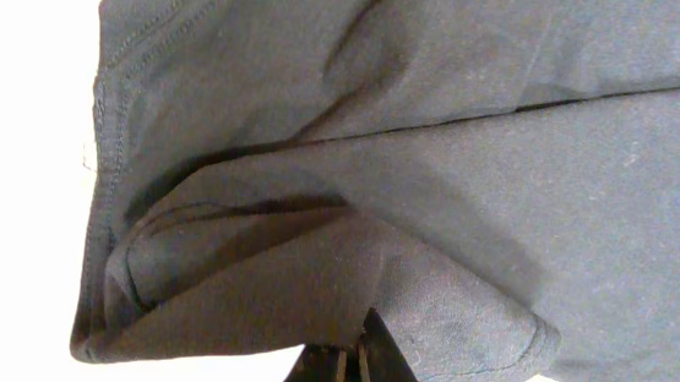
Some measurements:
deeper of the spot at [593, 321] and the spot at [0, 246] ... spot at [593, 321]
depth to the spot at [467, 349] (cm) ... 15.2
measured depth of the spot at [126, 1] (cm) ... 13.4
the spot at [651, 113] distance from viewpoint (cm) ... 15.9
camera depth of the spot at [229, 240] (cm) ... 14.7
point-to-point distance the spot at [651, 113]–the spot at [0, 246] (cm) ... 26.8
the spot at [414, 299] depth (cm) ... 14.0
